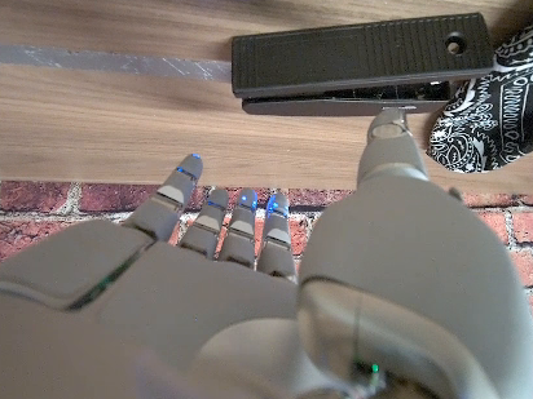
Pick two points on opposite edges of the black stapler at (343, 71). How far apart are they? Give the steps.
Physical size ≈ 15.5 cm
Endpoints: (231, 81), (493, 58)
Size in the image = √((493 - 231)² + (81 - 58)²) = 263 px
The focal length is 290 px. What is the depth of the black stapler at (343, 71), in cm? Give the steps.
Distance from the camera = focal length × physical size / size in the image = 290 × 15.5 / 263 = 17.1 cm
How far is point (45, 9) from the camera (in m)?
0.165
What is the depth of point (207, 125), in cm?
28.7
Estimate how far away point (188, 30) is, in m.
0.180
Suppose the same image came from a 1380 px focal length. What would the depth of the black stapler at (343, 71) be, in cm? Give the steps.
Distance from the camera = focal length × physical size / size in the image = 1380 × 15.5 / 263 = 81.3 cm
